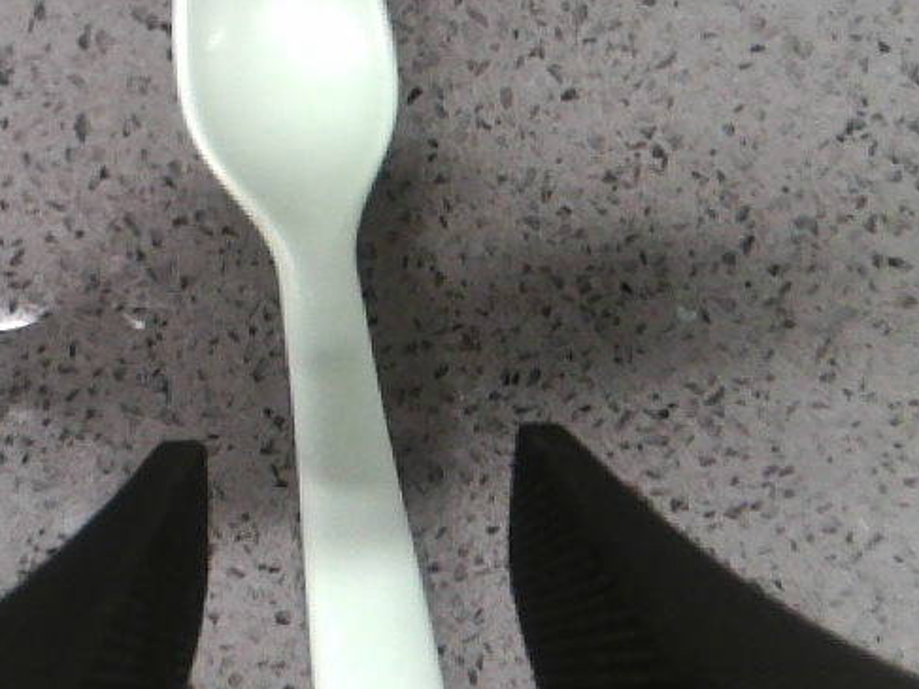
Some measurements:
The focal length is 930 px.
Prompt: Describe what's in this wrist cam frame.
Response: A pale, whitish-green spoon lies on a grey speckled surface, with its handle running between two dark, ridged gripper fingers at the bottom and a small shiny bit at the left edge.

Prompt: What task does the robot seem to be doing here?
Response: It looks like the gripper is lining up to pick up a pale spoon from a speckled surface.

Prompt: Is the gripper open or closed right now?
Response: The gripper is open, with a clear gap between its two fingers.

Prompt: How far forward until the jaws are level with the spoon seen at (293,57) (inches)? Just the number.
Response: 1.5

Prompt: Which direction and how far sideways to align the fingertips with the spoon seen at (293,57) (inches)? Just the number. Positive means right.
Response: -0.4

